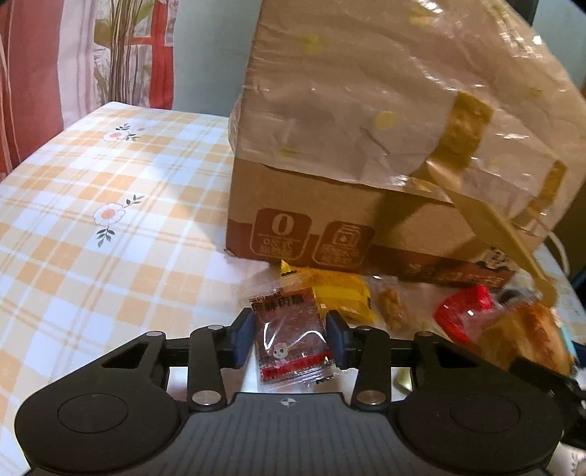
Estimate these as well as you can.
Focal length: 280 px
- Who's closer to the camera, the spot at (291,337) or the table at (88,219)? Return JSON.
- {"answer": "spot at (291,337)"}
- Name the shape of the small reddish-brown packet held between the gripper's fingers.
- roughly rectangular
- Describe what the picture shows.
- A black gripper is around a small reddish-brown packet on a checked, flowered tablecloth, with a large brown bag or box behind it and other colourful small packets to the right.
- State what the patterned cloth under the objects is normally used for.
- covering a table
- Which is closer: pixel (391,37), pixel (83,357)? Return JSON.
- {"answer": "pixel (391,37)"}
